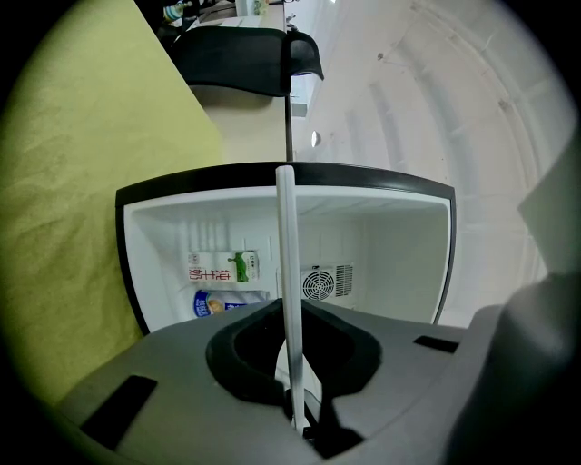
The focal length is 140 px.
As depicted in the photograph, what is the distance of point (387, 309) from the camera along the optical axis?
0.248m

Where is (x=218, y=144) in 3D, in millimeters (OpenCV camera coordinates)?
(-263, -312, 407)

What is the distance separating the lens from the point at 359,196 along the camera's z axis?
0.117 meters

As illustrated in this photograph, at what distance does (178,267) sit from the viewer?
17.0cm

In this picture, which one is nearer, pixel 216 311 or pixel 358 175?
pixel 358 175

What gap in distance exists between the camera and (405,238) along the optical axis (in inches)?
8.44

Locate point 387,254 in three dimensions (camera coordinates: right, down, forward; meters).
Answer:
(0.209, 0.051, 0.264)

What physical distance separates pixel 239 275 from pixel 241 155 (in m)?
0.442

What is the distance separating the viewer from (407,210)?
0.652 ft

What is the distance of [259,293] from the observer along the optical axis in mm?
208

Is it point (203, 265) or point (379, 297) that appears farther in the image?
point (379, 297)

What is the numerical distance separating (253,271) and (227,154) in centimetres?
45.8

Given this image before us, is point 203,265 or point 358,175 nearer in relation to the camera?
point 358,175

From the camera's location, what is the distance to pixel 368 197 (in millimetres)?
119

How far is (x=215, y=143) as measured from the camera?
38.8cm

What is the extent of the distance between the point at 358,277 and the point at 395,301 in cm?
12.2

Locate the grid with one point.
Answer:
[287, 272]

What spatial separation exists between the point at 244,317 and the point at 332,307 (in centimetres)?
6.0
